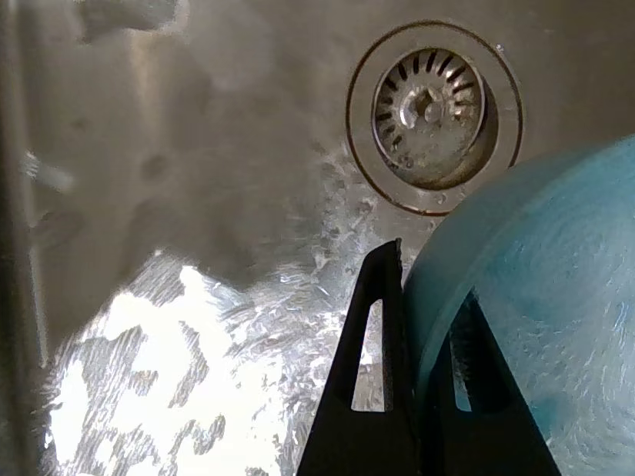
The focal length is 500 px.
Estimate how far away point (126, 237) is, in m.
0.268
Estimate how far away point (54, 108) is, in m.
0.251
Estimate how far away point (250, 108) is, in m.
0.276
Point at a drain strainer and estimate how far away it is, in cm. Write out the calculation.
Pixel: (433, 102)
Endpoints: (359, 166), (502, 60)
Apparent size = sqrt((502 - 359)^2 + (166 - 60)^2) = 178 px
Actual size ≈ 11.2 cm
Distance = focal length * actual size / apparent size = 500 * 11.2 / 178 = 31.5 cm
